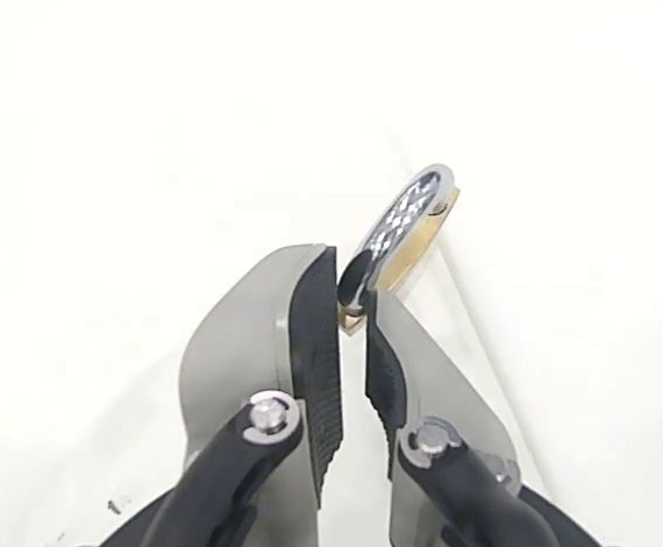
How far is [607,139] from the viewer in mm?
189

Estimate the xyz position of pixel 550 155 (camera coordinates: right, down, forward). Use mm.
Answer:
(75, -41, 189)

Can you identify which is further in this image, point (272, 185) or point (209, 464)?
point (272, 185)

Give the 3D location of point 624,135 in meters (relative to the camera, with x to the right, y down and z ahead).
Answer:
(0.102, -0.048, 0.189)

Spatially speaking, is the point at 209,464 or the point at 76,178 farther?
the point at 76,178

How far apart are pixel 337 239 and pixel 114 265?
0.242 feet

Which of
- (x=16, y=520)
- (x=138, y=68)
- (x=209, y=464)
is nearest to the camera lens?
(x=209, y=464)

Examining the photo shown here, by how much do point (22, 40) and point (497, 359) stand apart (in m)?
0.196

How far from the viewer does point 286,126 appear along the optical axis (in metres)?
0.192

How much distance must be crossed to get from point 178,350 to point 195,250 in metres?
0.033

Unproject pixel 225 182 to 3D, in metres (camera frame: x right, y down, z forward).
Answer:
(-0.035, -0.030, 0.189)

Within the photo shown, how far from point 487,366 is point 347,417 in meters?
0.049

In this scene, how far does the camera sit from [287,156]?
0.624 feet

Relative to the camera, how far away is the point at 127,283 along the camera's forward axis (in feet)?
0.606

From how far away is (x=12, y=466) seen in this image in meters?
0.177

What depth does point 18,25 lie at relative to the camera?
200 mm

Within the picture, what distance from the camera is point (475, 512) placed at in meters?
0.078

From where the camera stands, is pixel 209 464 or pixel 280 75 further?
pixel 280 75

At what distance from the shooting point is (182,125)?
0.193m

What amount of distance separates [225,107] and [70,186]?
5.8 cm

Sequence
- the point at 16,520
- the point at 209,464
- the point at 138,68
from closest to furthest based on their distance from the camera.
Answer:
1. the point at 209,464
2. the point at 16,520
3. the point at 138,68

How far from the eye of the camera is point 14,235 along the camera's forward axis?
0.617 ft

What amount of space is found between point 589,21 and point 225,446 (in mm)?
194
